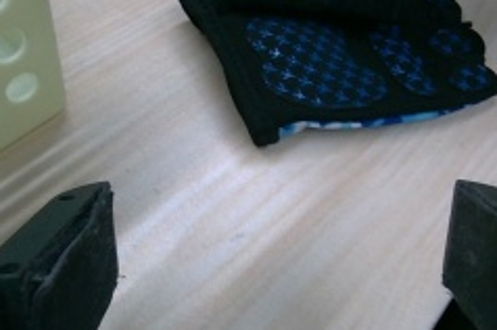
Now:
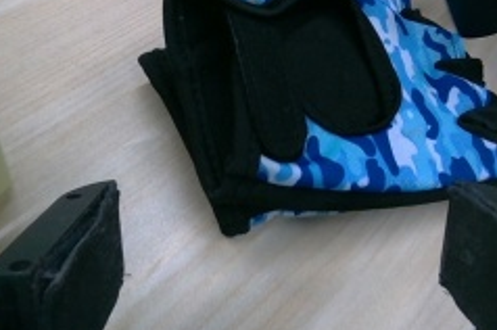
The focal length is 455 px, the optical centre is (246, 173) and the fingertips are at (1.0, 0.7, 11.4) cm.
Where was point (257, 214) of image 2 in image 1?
[286, 124]
